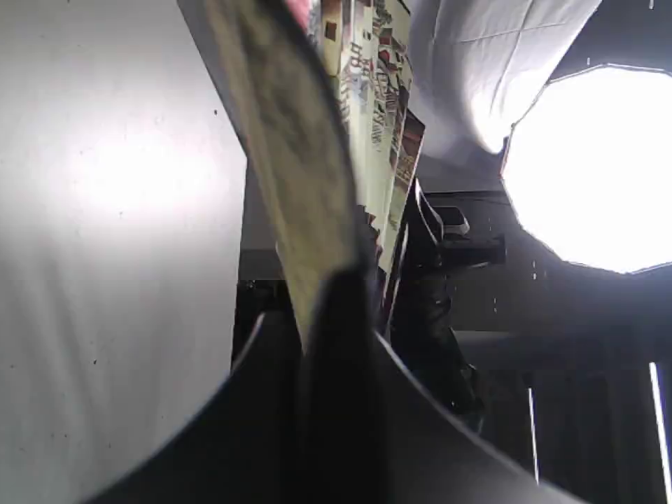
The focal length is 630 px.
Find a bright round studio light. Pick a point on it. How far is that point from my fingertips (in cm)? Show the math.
Where the fingertips would meet: at (309, 368), depth ≈ 12.2 cm
Bright round studio light: at (622, 169), depth ≈ 273.5 cm
Forward = object depth - fingertip depth = 273.5 - 12.2 = 261.3 cm
Right of the fingertips ≈ 138.6 cm
Down from the fingertips ≈ -22.9 cm
Total distance = sqrt(forward^2 + right^2 + down^2) = sqrt(261.3^2 + 138.6^2 + (-22.9)^2) = 296.7 cm
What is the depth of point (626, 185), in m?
2.72
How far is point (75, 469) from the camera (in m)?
0.37
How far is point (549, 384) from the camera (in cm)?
504.8
